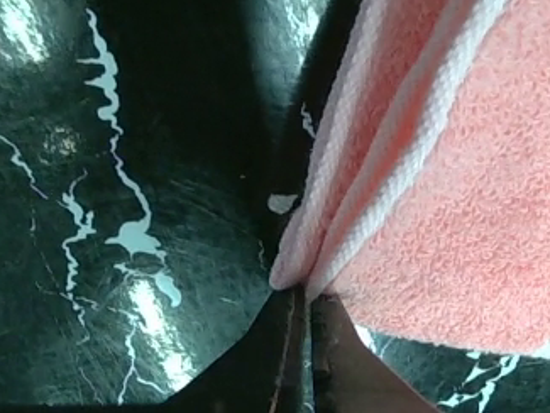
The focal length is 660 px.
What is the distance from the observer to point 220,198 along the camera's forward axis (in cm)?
13.7

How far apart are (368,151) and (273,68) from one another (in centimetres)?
2.3

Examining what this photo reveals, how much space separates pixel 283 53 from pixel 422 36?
2.5 centimetres

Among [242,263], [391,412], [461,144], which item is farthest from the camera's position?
[242,263]

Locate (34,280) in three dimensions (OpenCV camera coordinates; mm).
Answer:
(-50, 16, 142)

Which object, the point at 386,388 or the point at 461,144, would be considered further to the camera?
the point at 461,144

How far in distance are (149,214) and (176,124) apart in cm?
2.2

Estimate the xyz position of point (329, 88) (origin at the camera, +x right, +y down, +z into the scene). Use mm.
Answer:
(10, -22, 126)

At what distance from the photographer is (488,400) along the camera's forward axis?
20.1 centimetres

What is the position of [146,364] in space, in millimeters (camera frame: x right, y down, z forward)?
(-31, 39, 163)

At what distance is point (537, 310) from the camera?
145 mm

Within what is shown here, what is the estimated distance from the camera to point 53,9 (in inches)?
4.28

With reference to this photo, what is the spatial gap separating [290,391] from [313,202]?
4.7 centimetres

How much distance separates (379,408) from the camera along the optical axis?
0.078 meters

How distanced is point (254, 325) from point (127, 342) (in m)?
0.055

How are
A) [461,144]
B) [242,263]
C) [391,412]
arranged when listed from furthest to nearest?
[242,263] > [461,144] > [391,412]

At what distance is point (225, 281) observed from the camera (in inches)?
5.94

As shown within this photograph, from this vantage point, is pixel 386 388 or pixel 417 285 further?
pixel 417 285

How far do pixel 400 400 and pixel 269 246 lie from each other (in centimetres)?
6.9

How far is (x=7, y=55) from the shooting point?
0.112 metres

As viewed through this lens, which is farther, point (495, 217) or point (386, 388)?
point (495, 217)

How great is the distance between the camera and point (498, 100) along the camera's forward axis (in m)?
0.116

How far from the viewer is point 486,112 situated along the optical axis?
0.382ft
